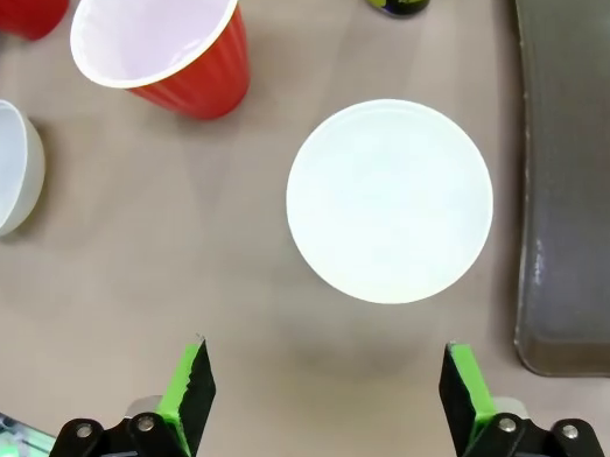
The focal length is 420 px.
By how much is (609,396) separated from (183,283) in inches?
12.83

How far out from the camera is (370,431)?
26.1 cm

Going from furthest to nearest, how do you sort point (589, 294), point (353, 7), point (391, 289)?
point (353, 7) → point (589, 294) → point (391, 289)

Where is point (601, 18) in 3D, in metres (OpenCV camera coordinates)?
(0.243, -0.177, 0.259)

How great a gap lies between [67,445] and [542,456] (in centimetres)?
11.0

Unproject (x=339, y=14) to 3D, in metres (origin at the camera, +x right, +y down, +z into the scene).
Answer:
(0.025, -0.158, 0.285)

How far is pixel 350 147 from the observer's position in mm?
229

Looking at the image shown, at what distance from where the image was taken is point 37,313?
11.63 inches

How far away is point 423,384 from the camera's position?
0.259 metres

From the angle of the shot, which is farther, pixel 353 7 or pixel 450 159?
pixel 353 7

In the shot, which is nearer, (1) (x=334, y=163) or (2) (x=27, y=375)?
(1) (x=334, y=163)

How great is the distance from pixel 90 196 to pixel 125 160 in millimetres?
40

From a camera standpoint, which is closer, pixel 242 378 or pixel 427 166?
pixel 427 166

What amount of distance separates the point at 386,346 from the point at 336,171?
119 millimetres

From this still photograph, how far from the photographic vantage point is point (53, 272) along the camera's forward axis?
0.971 feet

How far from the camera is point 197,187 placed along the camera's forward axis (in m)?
0.287

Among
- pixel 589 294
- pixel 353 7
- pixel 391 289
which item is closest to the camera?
pixel 391 289

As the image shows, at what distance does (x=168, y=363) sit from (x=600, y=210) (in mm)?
327

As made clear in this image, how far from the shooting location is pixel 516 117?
266mm

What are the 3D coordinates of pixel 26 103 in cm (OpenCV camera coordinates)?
(-25.1, -11.3, 31.2)

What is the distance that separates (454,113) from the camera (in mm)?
271

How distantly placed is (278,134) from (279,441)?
0.211m

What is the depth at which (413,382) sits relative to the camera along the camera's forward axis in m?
0.260
